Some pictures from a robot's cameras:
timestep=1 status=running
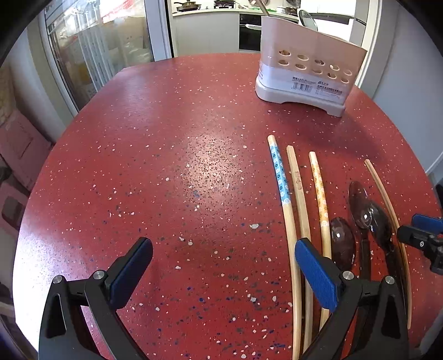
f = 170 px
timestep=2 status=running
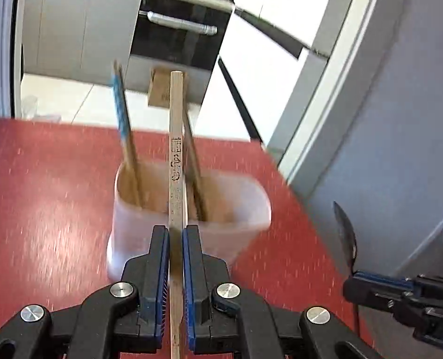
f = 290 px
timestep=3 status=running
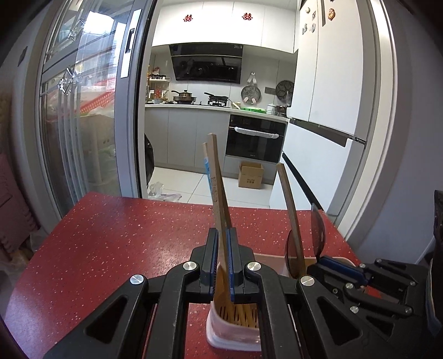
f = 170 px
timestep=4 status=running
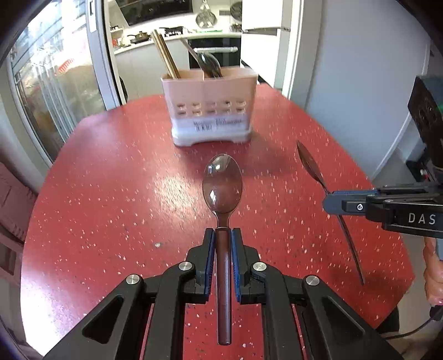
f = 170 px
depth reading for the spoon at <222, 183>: 12.8 cm
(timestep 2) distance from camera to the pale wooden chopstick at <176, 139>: 11.2 cm
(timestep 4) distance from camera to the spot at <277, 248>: 22.3 cm
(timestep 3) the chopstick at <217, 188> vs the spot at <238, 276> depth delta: 5.8 cm
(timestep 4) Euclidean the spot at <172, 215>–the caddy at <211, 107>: 19.4 cm
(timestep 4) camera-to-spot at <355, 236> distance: 22.4 cm
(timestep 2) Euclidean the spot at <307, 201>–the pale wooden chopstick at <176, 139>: 60.1 cm
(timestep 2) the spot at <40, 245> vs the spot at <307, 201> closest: the spot at <40, 245>
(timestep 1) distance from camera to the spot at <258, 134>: 17.3 cm
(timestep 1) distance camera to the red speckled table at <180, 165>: 15.2 cm
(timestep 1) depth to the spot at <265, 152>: 15.8 cm
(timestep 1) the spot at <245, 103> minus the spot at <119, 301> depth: 15.2 cm
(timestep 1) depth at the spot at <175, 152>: 16.0 cm
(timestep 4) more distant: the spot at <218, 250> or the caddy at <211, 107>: the caddy at <211, 107>
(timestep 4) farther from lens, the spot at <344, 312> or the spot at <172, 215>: the spot at <172, 215>
